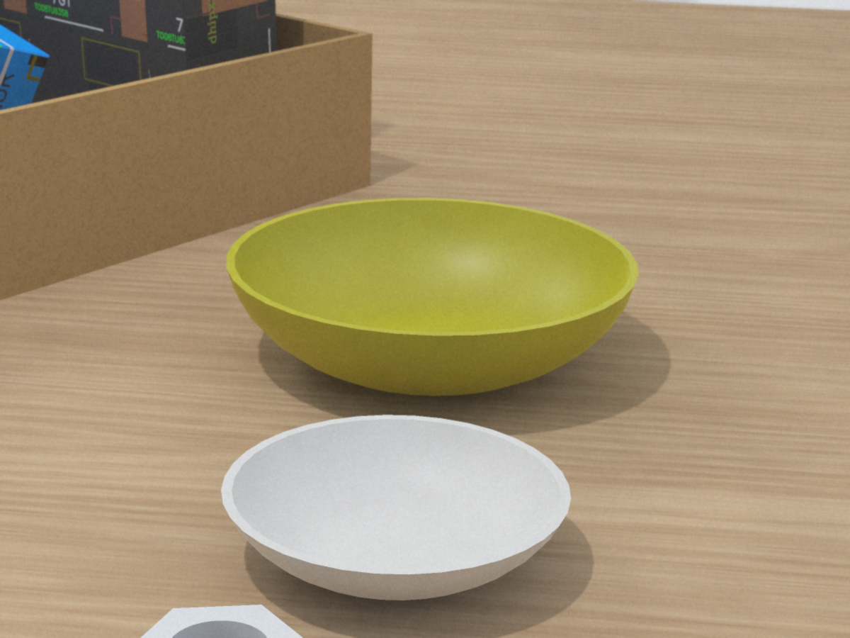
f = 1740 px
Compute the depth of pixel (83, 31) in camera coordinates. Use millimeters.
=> roughly 827 mm
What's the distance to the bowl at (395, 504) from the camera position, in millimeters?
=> roughly 530 mm
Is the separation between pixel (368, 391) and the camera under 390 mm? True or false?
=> false
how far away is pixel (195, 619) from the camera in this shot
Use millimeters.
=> roughly 434 mm
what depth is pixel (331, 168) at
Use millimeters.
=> roughly 826 mm
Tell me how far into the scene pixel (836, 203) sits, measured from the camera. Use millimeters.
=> roughly 842 mm
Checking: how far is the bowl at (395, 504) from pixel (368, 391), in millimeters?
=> roughly 95 mm
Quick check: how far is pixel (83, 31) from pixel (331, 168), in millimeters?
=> roughly 135 mm
